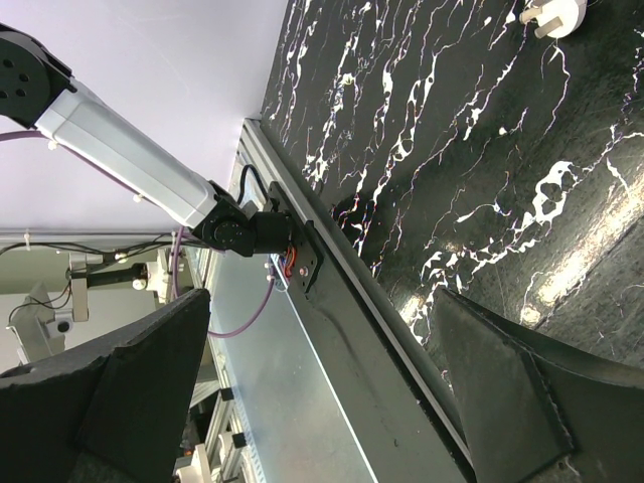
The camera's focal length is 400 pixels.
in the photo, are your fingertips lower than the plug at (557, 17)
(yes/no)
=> yes
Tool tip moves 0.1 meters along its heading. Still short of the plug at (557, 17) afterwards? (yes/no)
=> yes
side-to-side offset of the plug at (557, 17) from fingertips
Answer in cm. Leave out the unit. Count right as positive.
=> 14.6
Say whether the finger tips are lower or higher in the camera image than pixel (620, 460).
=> higher
